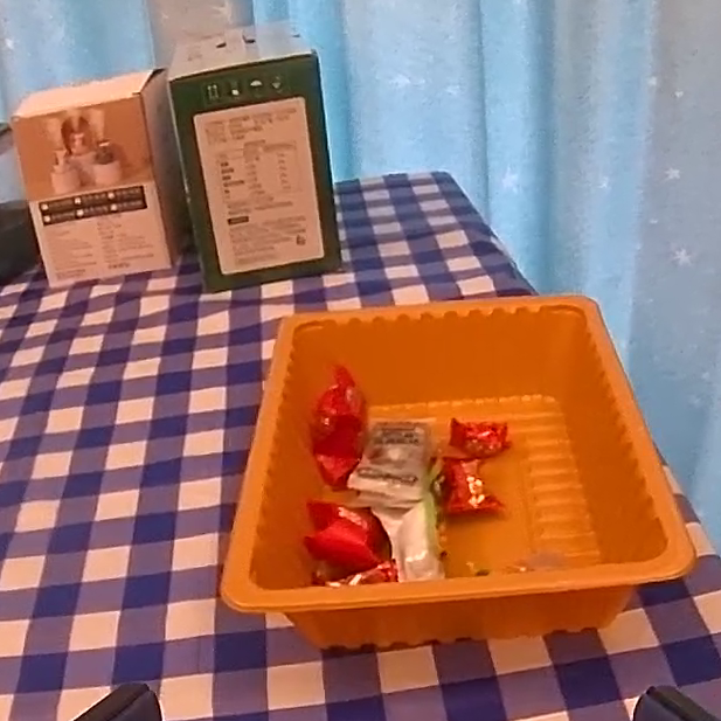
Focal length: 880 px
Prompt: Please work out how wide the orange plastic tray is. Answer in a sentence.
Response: The orange plastic tray has a width of 0.215 metres.

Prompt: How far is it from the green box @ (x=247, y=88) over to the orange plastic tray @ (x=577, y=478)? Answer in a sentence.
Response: The green box @ (x=247, y=88) and the orange plastic tray @ (x=577, y=478) sit about 0.422 metres from each other.

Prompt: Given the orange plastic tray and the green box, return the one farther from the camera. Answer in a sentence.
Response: Of the orange plastic tray and the green box, the one farther from the camera is the green box.

